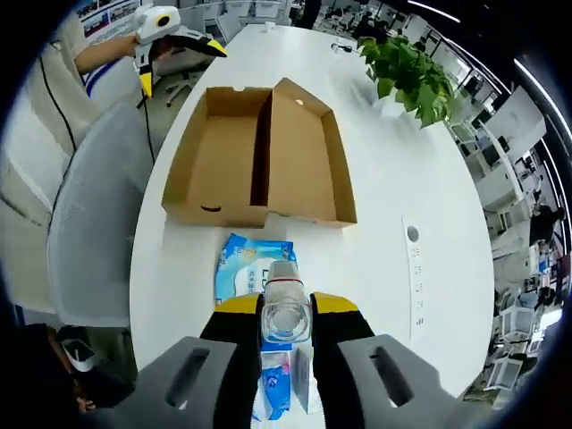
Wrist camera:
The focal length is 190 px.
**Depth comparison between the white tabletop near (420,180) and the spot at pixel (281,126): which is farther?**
The white tabletop near (420,180)

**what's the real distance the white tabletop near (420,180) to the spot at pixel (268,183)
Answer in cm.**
~45.8 cm

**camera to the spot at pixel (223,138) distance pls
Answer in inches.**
~15.1 in

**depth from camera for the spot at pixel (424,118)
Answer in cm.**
~39.8 cm

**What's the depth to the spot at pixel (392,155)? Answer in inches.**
~18.1 in

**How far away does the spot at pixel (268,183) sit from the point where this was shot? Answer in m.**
~0.262 m

